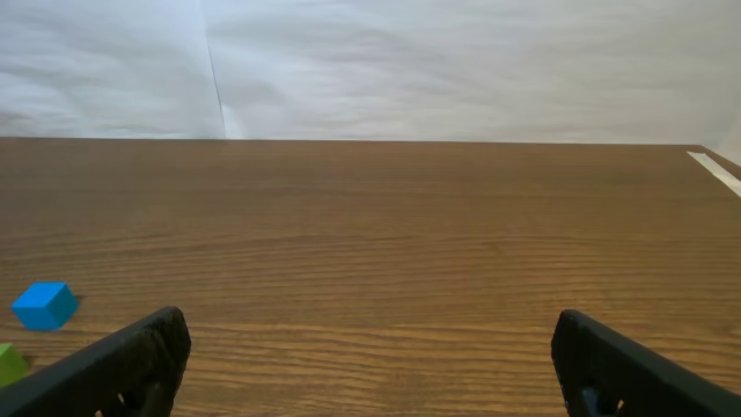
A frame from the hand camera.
How far to the left or right of where the gripper is pointing is the blue cube located at x=44, y=307?
=> Left 0.255 metres
Would the blue cube located at x=44, y=307 remain out ahead of the end effector after it moves 0.22 metres forward? Answer yes or no.
=> No
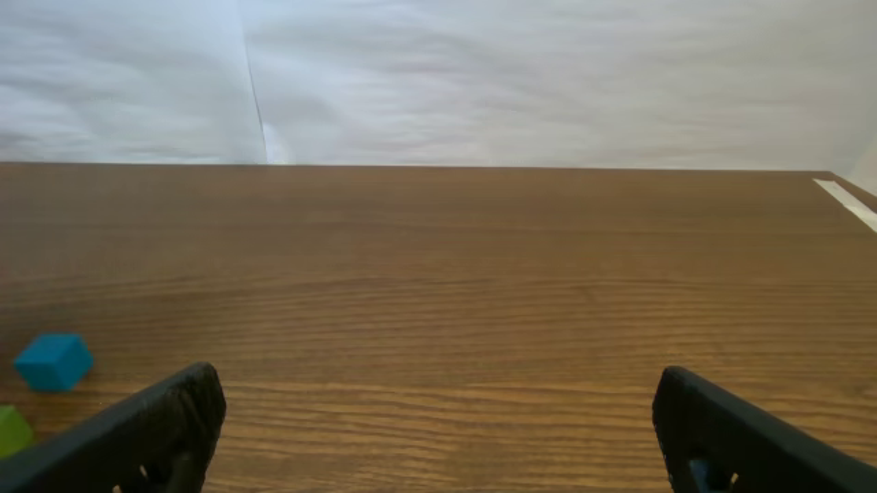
How far to the left or right of where the gripper is pointing is the blue cube located at x=52, y=363?
=> Left 0.255 metres
Would the blue cube located at x=52, y=363 remain out ahead of the end effector after it moves 0.2 metres forward? Answer yes or no.
=> No
